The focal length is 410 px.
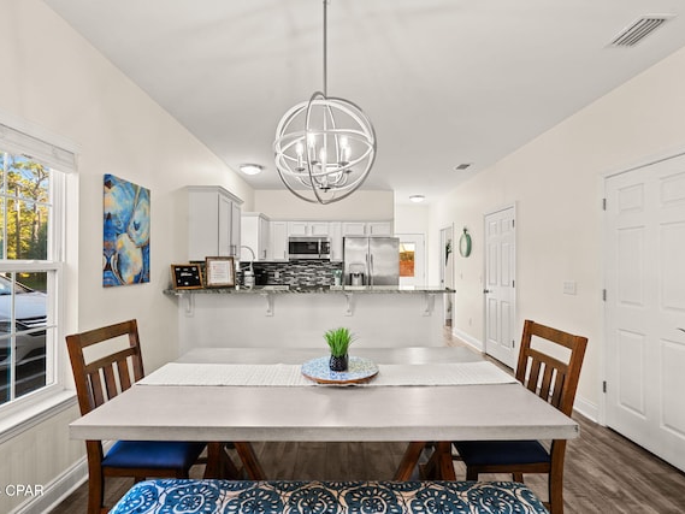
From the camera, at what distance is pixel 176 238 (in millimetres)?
3742

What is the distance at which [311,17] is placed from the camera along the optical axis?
7.04 ft

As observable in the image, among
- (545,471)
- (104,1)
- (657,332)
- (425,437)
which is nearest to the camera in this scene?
(425,437)

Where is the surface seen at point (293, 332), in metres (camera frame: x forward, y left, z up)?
(3.76, 0.45, -0.70)

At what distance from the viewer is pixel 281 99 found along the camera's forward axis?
3.19 meters

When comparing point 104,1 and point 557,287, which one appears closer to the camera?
point 104,1

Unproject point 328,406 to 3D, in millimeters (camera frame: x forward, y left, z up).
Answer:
(1512, 53, -551)

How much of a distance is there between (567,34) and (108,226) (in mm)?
2955

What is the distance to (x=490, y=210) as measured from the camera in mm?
5386

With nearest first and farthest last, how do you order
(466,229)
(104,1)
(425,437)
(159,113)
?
(425,437) → (104,1) → (159,113) → (466,229)

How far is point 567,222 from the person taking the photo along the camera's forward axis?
366 centimetres

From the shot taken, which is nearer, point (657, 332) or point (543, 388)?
point (543, 388)

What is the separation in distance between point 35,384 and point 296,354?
1.36 metres

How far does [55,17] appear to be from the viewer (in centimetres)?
214

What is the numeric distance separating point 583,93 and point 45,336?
3903 mm

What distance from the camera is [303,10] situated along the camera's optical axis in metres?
2.09

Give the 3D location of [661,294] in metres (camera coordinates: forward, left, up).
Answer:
(2.65, -2.06, -0.24)

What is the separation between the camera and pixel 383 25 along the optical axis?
223 cm

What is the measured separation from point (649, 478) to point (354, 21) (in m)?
3.10

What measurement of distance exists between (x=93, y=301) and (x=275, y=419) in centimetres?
168

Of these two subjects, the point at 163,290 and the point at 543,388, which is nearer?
the point at 543,388

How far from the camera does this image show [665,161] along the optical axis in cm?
262

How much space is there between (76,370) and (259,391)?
71cm
